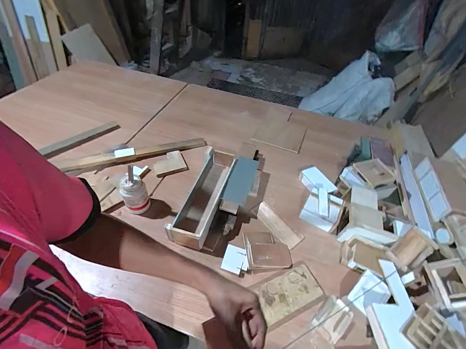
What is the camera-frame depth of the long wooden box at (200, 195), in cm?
82.9
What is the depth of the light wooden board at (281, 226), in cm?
80.6
